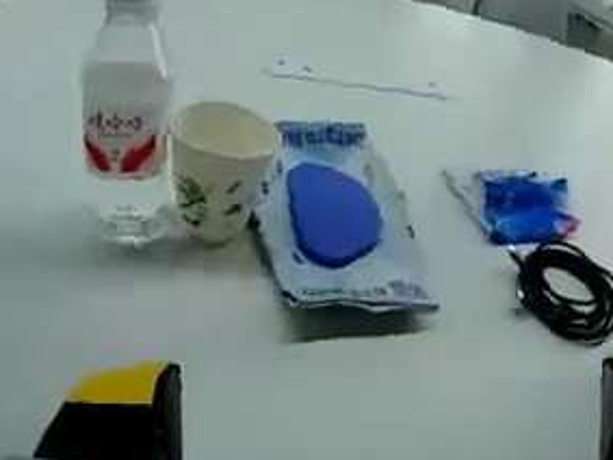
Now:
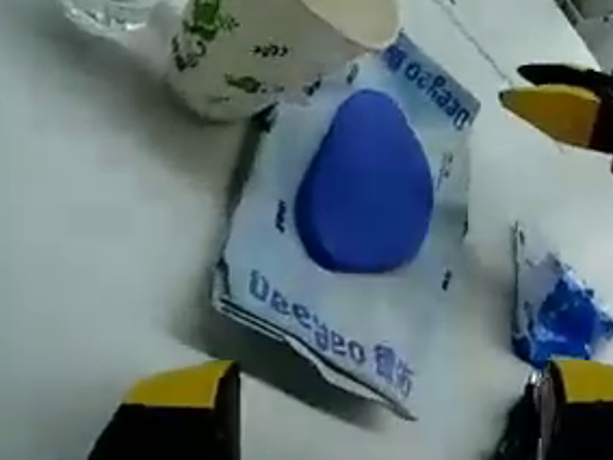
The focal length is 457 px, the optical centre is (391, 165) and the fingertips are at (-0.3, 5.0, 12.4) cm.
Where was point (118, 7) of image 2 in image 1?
[143, 221]
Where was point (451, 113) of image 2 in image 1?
[350, 142]
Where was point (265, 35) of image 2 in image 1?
[227, 182]
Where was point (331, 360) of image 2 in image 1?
[368, 301]
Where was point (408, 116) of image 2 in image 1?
[326, 163]
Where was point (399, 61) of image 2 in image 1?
[299, 138]
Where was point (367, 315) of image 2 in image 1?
[375, 272]
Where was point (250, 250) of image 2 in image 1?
[293, 282]
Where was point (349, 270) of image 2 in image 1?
[351, 259]
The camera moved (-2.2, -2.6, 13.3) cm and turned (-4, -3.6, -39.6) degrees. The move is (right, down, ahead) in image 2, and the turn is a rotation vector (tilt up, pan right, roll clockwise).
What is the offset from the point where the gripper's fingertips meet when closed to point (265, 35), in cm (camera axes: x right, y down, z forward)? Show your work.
Match in image 1: (227, 182)
Lens distortion: too large to triangulate
Depth by eye ≈ 13.7 cm
Right of the camera ≈ -4.0 cm
Down from the camera ≈ -4.1 cm
Offset = (right, down, depth) - fingertips = (-4.0, -4.1, 13.7) - (-0.3, 5.0, 12.4) = (-3.7, -9.1, 1.3) cm
Is that point where the fingertips would close? no
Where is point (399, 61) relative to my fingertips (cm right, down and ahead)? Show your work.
Match in image 1: (299, 138)
Lens distortion: too large to triangulate
Depth by eye ≈ 28.1 cm
Right of the camera = (x - centre x) * depth / focal length = (399 - 391) * 28.1 / 457 = 0.5 cm
Down from the camera = (y - centre y) * depth / focal length = (61 - 165) * 28.1 / 457 = -6.4 cm
Offset = (right, down, depth) - fingertips = (0.5, -6.4, 28.1) - (-0.3, 5.0, 12.4) = (0.8, -11.4, 15.7) cm
Is that point where the fingertips would close? no
